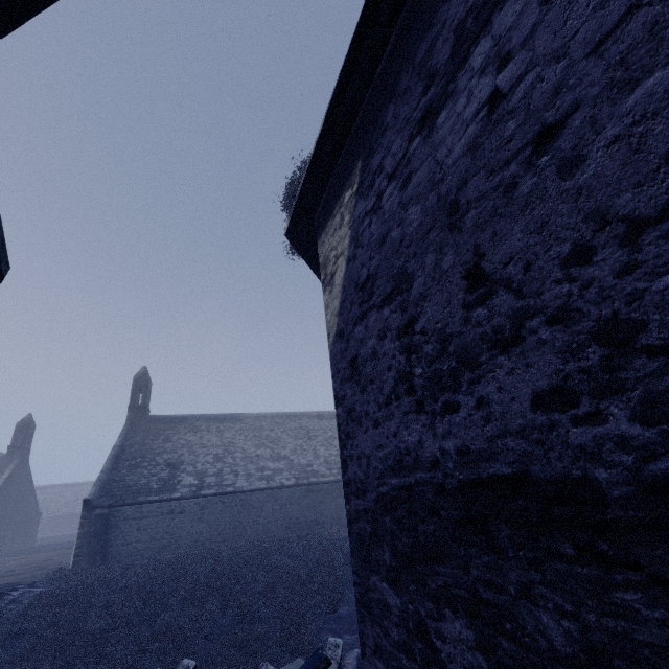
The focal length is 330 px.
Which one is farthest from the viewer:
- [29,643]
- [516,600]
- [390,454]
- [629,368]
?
[29,643]

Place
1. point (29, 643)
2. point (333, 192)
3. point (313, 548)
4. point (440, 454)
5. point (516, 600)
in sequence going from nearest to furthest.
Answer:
1. point (516, 600)
2. point (440, 454)
3. point (333, 192)
4. point (29, 643)
5. point (313, 548)

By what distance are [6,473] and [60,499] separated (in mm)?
46630

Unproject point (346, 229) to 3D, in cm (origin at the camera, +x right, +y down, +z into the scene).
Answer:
(18, -159, 507)

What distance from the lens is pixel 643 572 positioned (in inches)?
62.1

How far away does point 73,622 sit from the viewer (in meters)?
7.43

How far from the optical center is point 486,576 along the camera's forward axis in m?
2.37

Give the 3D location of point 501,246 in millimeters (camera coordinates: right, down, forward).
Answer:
(1188, -629, 2383)

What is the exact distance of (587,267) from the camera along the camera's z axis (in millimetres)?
1858

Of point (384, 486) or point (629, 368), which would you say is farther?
point (384, 486)

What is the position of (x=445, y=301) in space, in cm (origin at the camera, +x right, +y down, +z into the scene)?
(96, -28, 289)

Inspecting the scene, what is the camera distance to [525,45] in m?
2.29

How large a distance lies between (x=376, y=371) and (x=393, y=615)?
2.44 meters

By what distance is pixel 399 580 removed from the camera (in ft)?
10.7

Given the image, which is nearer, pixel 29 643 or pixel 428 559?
pixel 428 559

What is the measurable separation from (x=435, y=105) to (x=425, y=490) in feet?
11.8

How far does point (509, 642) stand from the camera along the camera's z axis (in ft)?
7.16

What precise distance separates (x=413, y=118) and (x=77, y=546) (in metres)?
23.5

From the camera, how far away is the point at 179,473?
2142 centimetres

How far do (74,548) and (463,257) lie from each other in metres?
23.3

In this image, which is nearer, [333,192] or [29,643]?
[333,192]

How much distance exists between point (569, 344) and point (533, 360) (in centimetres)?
24

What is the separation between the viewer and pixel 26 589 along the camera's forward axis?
12.9 m
